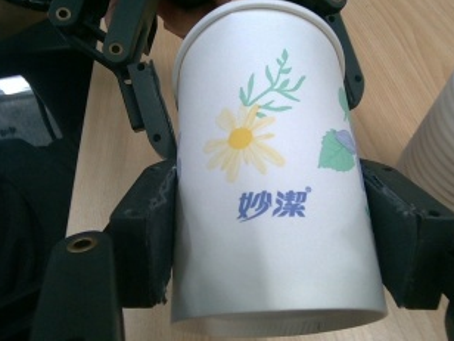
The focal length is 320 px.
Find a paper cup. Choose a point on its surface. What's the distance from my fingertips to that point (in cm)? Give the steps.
Where the fingertips would meet: at (263, 182), depth ≈ 11.2 cm
Paper cup: at (276, 270), depth ≈ 6.3 cm
Forward = object depth - fingertip depth = 6.3 - 11.2 = -4.9 cm
Right of the fingertips ≈ -0.1 cm
Down from the fingertips ≈ 1.5 cm
Straight-line distance = sqrt(forward^2 + right^2 + down^2) = sqrt((-4.9)^2 + (-0.1)^2 + 1.5^2) = 5.1 cm
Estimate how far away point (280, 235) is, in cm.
6.6
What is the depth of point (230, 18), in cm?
8.9
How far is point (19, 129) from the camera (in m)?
1.15
